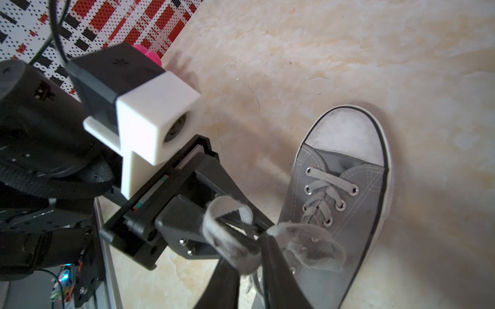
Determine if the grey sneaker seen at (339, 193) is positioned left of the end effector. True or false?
false
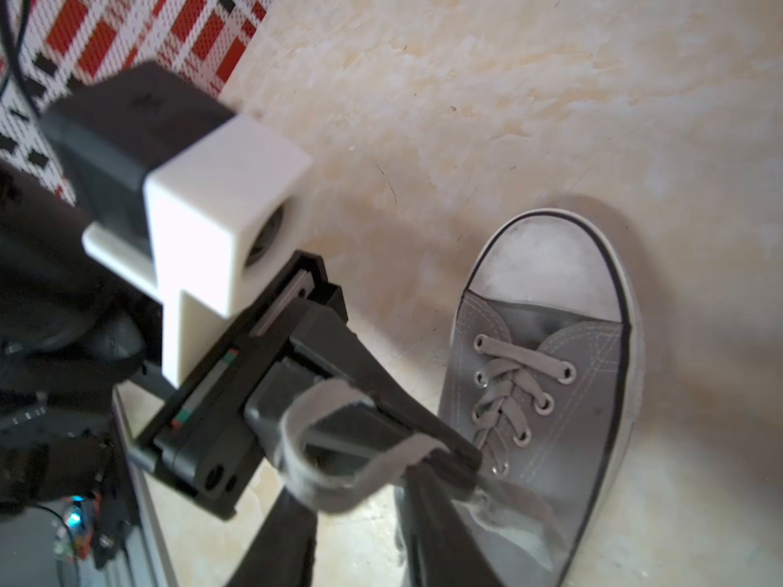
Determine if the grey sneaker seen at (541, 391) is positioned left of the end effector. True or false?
false
